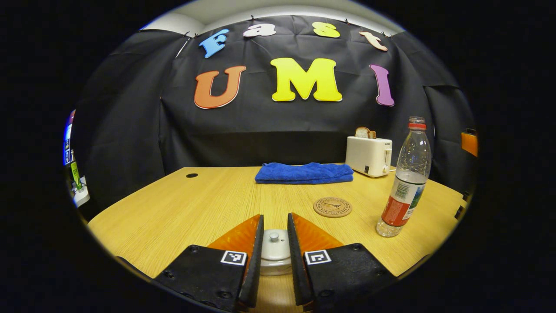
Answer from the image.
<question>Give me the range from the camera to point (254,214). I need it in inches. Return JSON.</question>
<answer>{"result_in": 10.4}</answer>
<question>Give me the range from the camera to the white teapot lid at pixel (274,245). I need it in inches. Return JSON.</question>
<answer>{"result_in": 3.4}</answer>
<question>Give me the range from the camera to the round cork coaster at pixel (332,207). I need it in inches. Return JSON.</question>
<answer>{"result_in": 10.7}</answer>
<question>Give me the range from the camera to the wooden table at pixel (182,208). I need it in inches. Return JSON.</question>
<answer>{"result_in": 9.9}</answer>
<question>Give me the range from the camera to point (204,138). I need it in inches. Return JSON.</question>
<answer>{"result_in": 24.6}</answer>
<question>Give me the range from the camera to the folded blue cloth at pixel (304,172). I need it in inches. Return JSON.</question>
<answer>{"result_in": 18.0}</answer>
